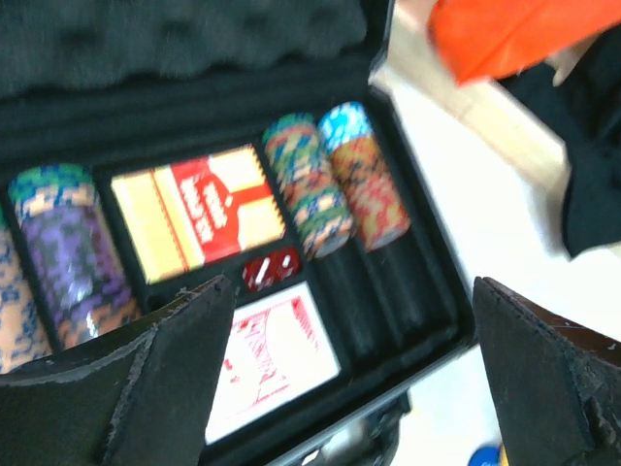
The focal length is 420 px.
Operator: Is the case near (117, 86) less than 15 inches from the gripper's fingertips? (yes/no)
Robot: Yes.
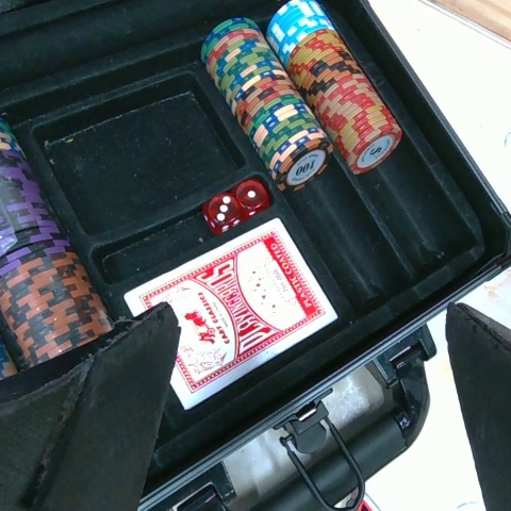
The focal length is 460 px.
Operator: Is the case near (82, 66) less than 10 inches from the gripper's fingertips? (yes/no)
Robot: Yes.
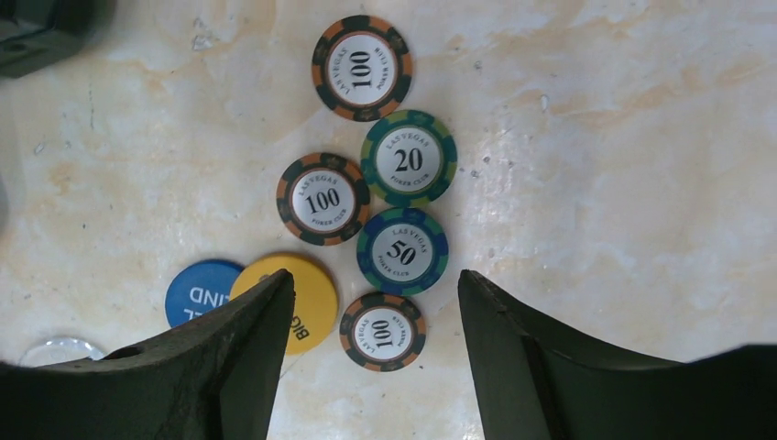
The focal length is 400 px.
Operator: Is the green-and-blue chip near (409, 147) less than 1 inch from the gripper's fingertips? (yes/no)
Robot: No.
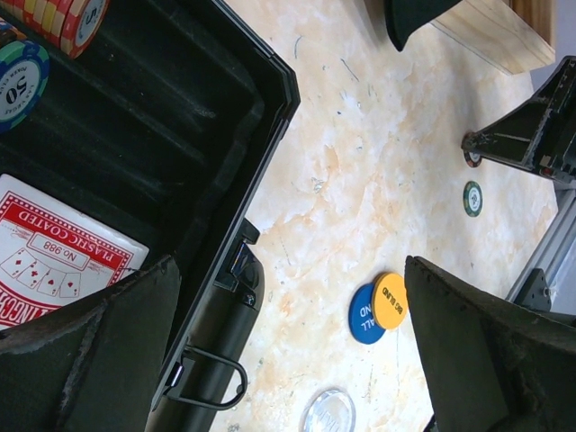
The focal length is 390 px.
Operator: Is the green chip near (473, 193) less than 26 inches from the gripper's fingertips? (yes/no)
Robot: Yes.
